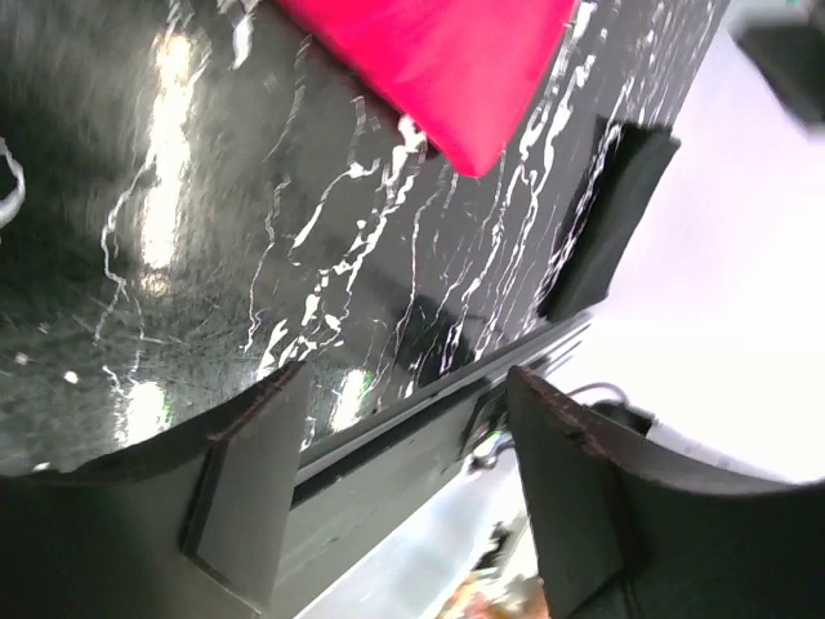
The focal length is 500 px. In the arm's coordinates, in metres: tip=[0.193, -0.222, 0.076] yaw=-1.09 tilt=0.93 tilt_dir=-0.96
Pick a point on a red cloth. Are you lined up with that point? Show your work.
Red cloth: at (459, 65)
Going straight down, the gripper lands at: (248, 281)
Gap right in the image ≈ 0.083 m
Gap up in the image ≈ 0.059 m
Image right, in the arm's axes = (cos(yaw), sin(yaw)) = (cos(-1.09), sin(-1.09)) = (0.462, -0.887)
Image up, in the arm's axes = (-sin(yaw), cos(yaw)) = (0.887, 0.462)
Move = gap right × image right + gap up × image up = 0.083 × (0.462, -0.887) + 0.059 × (0.887, 0.462) = (0.091, -0.046) m
Goal = tip + move = (0.193, -0.222) + (0.091, -0.046) = (0.284, -0.268) m
Length of the move = √(0.091² + (-0.046)²) = 0.102 m
Lined up (within 0.02 m)? 0.102 ≥ 0.02, so no
